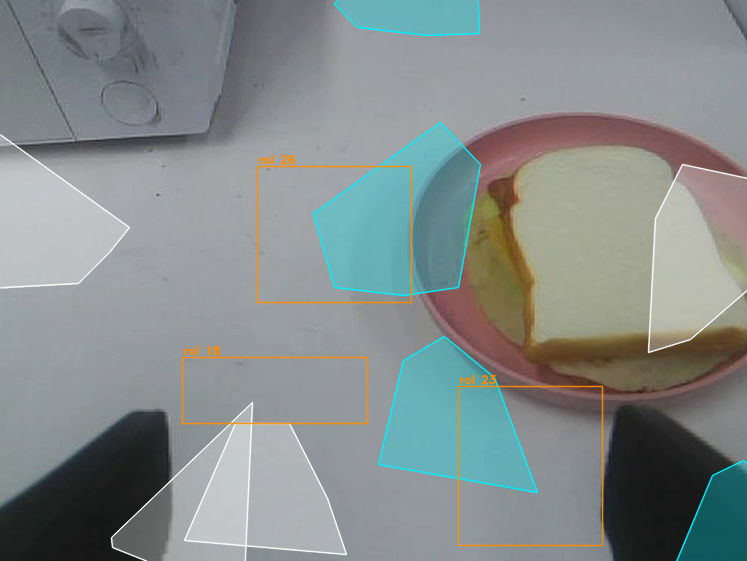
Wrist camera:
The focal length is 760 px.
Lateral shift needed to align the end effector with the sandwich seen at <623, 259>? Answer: 0.126 m to the right, approximately.
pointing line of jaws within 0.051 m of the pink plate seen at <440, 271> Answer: nope
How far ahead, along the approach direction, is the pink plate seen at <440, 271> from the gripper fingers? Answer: 0.306 m ahead.
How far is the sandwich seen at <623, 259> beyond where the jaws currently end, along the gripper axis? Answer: 0.261 m ahead.
